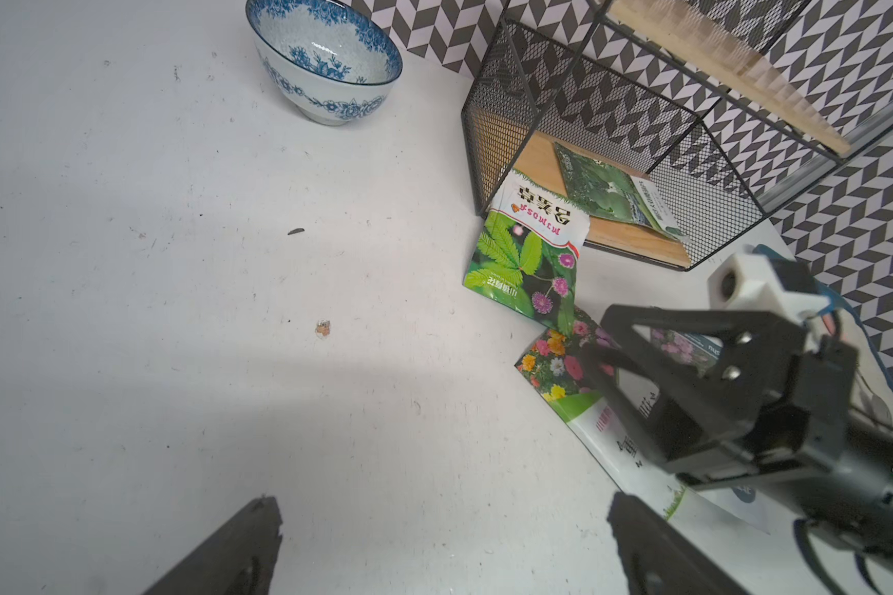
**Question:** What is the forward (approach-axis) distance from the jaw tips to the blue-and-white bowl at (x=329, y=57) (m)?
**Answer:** 0.321

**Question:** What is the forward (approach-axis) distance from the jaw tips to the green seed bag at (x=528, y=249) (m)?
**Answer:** 0.243

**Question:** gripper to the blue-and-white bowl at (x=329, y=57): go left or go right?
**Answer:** left

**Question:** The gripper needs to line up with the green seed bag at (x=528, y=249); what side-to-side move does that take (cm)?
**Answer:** right by 10.2

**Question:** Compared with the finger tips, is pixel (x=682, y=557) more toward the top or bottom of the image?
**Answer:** bottom

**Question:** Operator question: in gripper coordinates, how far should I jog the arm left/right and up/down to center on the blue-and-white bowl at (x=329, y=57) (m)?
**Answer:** left by 0.083 / up by 0.133

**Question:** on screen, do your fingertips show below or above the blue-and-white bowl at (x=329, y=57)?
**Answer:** below

